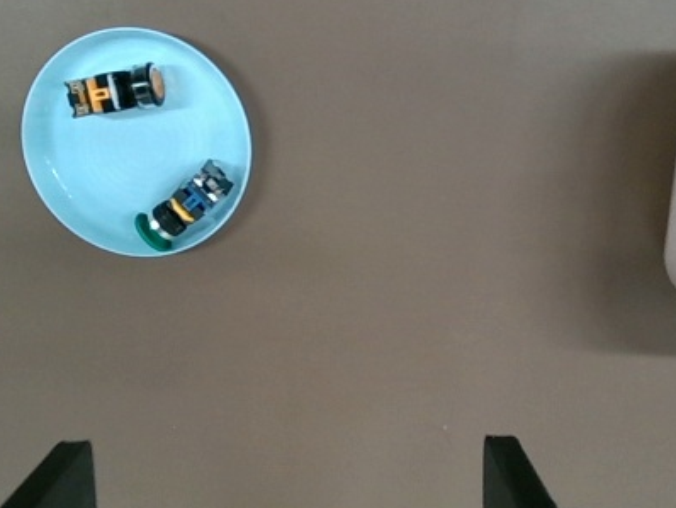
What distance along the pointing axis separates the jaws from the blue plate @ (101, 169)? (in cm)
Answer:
around 38.6cm
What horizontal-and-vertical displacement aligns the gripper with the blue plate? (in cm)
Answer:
18.4cm to the left, 5.5cm up
